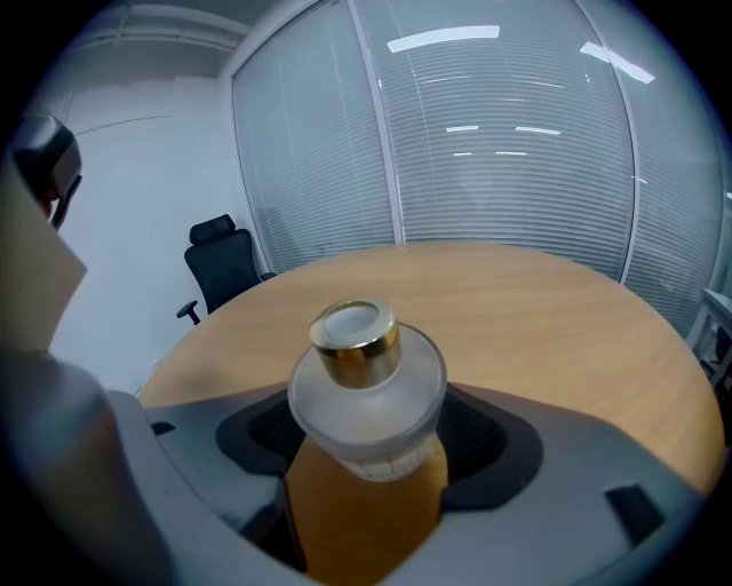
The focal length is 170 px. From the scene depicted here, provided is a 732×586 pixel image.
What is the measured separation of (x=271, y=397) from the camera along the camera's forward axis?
0.065m

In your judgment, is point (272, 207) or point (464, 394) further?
point (272, 207)

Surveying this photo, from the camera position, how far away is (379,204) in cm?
72.9

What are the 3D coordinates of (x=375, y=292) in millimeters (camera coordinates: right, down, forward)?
(13, -7, 315)

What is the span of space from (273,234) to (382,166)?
2.868 feet

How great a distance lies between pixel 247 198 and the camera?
103.1cm

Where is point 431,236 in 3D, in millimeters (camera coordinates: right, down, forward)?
(276, -262, 707)

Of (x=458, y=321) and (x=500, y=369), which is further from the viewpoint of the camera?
(x=458, y=321)

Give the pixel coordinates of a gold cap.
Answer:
(358, 331)

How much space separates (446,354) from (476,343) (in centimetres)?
3.7

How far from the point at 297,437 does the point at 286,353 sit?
0.145 metres

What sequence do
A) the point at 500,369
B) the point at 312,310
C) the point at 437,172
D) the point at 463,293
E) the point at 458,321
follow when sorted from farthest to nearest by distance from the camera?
the point at 437,172, the point at 312,310, the point at 463,293, the point at 458,321, the point at 500,369

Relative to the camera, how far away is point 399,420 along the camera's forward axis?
0.057 m

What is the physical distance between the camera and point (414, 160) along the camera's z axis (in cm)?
58.2

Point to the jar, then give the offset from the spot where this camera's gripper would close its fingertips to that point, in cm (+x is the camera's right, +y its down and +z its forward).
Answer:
[366, 394], offset (0.6, -1.4, -4.4)

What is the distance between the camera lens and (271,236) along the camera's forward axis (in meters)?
1.119

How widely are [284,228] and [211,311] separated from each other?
2.690 ft

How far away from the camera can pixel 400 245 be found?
69.9cm

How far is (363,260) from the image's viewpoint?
560 mm
